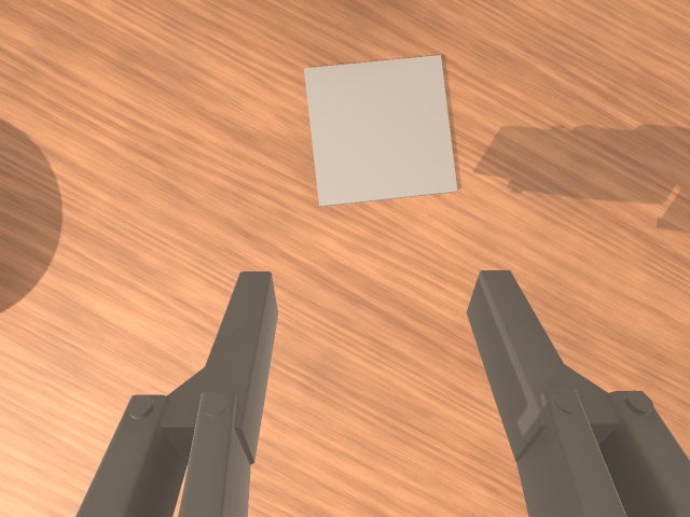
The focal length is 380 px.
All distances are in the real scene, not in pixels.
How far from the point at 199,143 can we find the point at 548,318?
8.55 inches

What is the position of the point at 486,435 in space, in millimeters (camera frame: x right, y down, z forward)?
(79, 98, 211)

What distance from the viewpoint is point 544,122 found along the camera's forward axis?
0.217 metres

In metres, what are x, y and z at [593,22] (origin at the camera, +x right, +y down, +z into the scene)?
(0.143, -0.136, 0.219)

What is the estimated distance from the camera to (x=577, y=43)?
219 mm

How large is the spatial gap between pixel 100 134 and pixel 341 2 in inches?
6.01

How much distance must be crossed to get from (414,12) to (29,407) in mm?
303

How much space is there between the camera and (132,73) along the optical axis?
21.1 cm

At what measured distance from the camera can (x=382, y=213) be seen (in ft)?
0.697

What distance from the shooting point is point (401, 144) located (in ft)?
0.693

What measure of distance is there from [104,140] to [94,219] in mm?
44

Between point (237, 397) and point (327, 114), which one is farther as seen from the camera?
point (327, 114)

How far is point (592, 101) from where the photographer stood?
0.715 ft

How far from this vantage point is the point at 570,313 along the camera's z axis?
0.703ft

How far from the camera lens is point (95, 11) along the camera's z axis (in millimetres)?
211

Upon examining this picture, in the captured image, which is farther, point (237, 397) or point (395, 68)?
point (395, 68)

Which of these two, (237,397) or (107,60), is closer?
(237,397)

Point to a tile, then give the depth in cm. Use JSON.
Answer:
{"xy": [380, 130], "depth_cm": 21.1}
